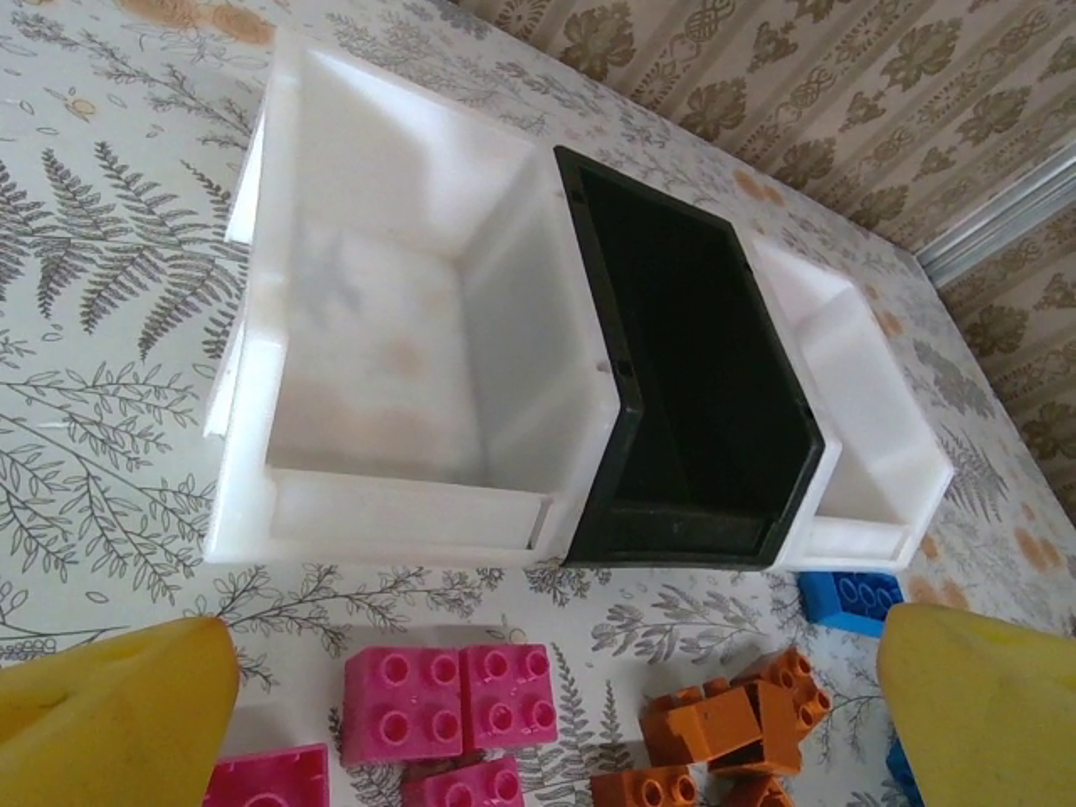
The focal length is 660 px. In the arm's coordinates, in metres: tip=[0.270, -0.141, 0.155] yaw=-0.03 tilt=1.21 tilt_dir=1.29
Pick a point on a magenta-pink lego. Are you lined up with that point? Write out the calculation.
Magenta-pink lego: pixel (400, 690)
Going straight down, the gripper lands at: (312, 771)
Error right in the picture: about 0.022 m
Error up in the picture: about 0.024 m
Picture right, in the arm's axes = (cos(yaw), sin(yaw)) = (cos(-0.03), sin(-0.03)) = (1.000, -0.030)
Picture up, in the arm's axes = (-sin(yaw), cos(yaw)) = (0.030, 1.000)
Move = error right * picture right + error up * picture up = 0.022 * (1.000, -0.030) + 0.024 * (0.030, 1.000) = (0.023, 0.023) m
New position = tip + move = (0.270, -0.141) + (0.023, 0.023) = (0.293, -0.118) m
Distance to move = sqrt(0.023^2 + 0.023^2) = 0.033 m
Lined up (within 0.02 m)? 0.033 >= 0.02, so no
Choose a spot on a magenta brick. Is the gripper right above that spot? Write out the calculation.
Magenta brick: pixel (488, 782)
Going straight down, the gripper lands at: (312, 771)
Error right in the picture: about 0.053 m
Error up in the picture: about 0.002 m
Picture right, in the arm's axes = (cos(yaw), sin(yaw)) = (cos(-0.03), sin(-0.03)) = (1.000, -0.030)
Picture up, in the arm's axes = (-sin(yaw), cos(yaw)) = (0.030, 1.000)
Move = error right * picture right + error up * picture up = 0.053 * (1.000, -0.030) + 0.002 * (0.030, 1.000) = (0.053, 0.000) m
New position = tip + move = (0.270, -0.141) + (0.053, 0.000) = (0.323, -0.141) m
Distance to move = sqrt(0.053^2 + 0.000^2) = 0.053 m
Lined up (within 0.02 m)? 0.053 >= 0.02, so no
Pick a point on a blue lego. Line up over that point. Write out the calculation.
Blue lego: pixel (843, 601)
Going straight down, the gripper lands at: (312, 771)
Error right in the picture: about 0.257 m
Error up in the picture: about 0.101 m
Picture right, in the arm's axes = (cos(yaw), sin(yaw)) = (cos(-0.03), sin(-0.03)) = (1.000, -0.030)
Picture up, in the arm's axes = (-sin(yaw), cos(yaw)) = (0.030, 1.000)
Move = error right * picture right + error up * picture up = 0.257 * (1.000, -0.030) + 0.101 * (0.030, 1.000) = (0.260, 0.093) m
New position = tip + move = (0.270, -0.141) + (0.260, 0.093) = (0.530, -0.048) m
Distance to move = sqrt(0.260^2 + 0.093^2) = 0.276 m
Lined up before the move (within 0.02 m)? 0.276 >= 0.02, so no
